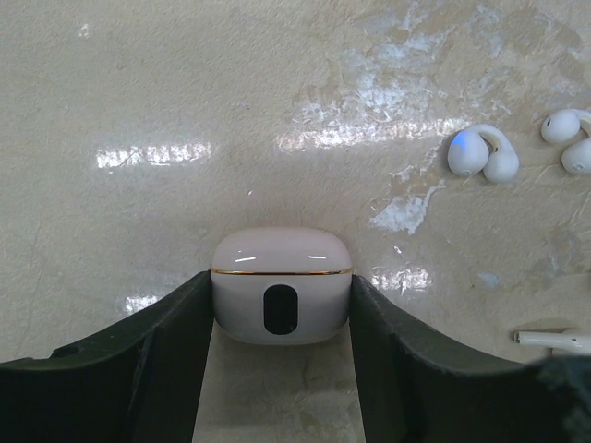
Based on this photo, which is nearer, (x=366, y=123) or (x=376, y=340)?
(x=376, y=340)

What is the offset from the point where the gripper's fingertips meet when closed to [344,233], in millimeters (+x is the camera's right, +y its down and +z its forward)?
(26, -20, 3)

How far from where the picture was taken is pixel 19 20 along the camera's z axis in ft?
0.466

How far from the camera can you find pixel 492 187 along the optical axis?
0.496 feet

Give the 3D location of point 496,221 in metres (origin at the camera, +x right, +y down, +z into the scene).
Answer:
(0.083, -0.001, 0.152)

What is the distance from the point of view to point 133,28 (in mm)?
143

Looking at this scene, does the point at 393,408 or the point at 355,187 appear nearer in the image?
the point at 393,408

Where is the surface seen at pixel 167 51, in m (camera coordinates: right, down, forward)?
(-0.054, -0.070, 0.144)

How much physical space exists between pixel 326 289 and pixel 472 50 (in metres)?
0.114

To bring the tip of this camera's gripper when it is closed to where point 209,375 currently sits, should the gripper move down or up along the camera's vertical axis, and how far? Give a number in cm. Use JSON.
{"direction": "down", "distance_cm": 4.1}

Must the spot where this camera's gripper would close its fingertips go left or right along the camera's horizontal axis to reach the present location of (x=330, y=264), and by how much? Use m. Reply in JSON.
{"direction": "right", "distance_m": 0.018}

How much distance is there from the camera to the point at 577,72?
0.485 ft

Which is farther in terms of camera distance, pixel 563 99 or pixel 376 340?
pixel 563 99

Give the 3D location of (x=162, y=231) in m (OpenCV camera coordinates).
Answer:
(-0.058, 0.003, 0.150)

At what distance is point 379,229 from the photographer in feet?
0.497

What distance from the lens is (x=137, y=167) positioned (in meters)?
0.147

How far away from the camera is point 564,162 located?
14.5cm

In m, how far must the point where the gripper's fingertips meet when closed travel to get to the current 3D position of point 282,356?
0.033

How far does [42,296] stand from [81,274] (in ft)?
0.065

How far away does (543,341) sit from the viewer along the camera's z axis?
0.487 feet

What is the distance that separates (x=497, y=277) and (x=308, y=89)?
0.371 ft

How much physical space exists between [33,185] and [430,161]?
0.541 feet

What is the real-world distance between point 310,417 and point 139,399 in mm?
103

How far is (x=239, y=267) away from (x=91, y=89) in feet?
0.314

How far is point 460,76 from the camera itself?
147mm
